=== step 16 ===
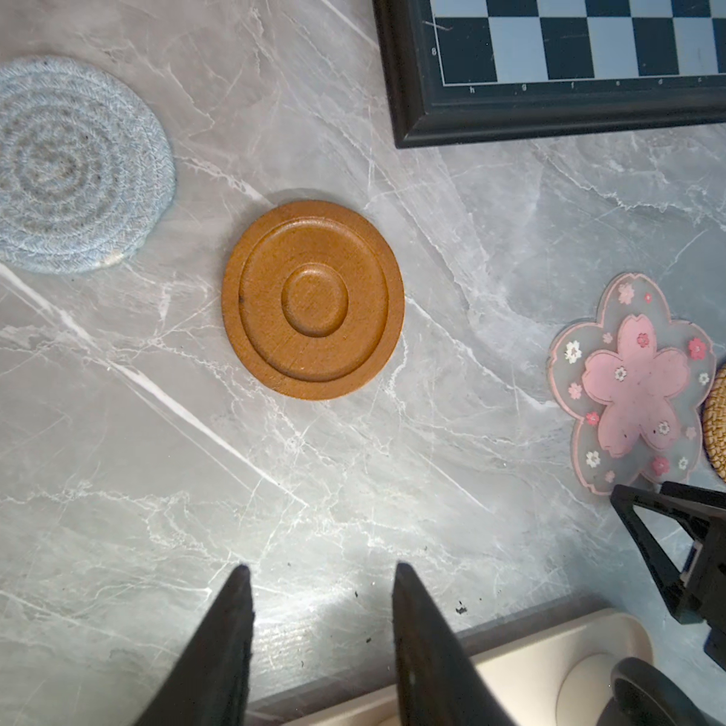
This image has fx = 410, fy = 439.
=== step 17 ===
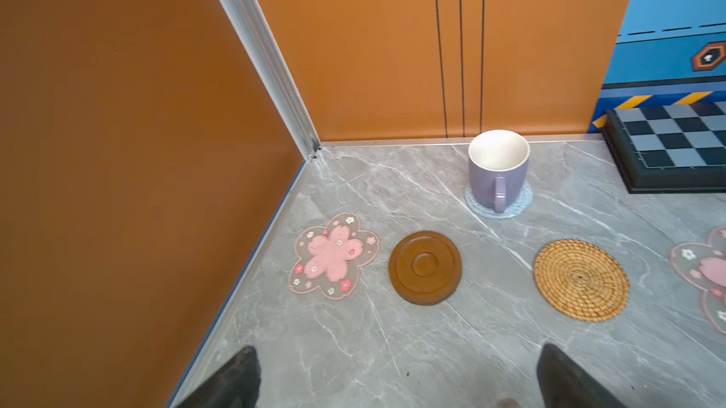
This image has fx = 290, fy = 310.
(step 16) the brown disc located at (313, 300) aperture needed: 4 inches
